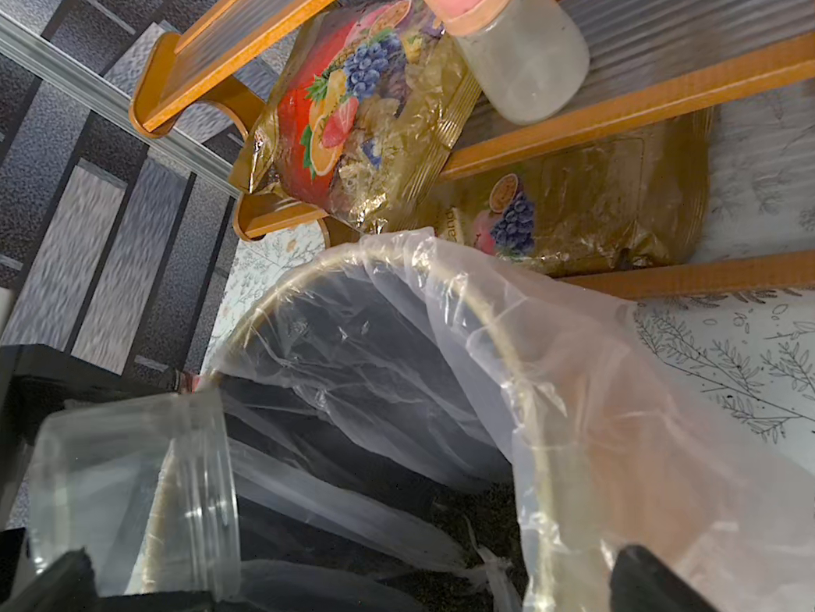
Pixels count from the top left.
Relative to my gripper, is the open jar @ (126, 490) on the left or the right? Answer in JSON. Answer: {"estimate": "left"}
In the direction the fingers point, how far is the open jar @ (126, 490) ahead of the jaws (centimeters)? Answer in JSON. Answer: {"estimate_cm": 5.6}
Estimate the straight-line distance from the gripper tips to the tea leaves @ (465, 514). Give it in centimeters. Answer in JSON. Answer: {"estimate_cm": 35.2}
